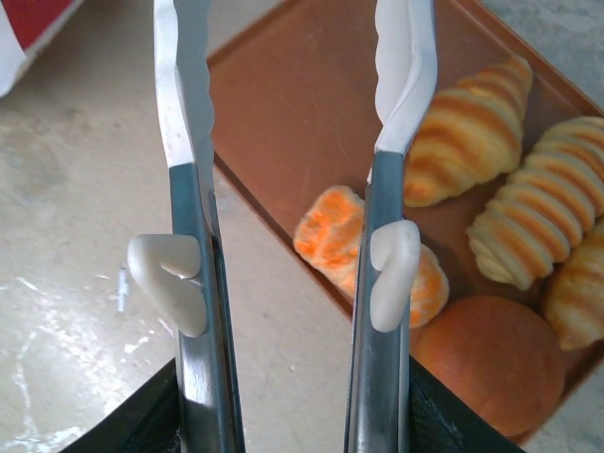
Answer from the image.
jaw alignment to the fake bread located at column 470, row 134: 127 mm right, 9 mm up.
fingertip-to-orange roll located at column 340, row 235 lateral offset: 33 mm right.
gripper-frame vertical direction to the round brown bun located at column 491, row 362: Down.
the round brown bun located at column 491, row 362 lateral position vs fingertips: 125 mm right.
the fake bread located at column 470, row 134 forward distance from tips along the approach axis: 210 mm.
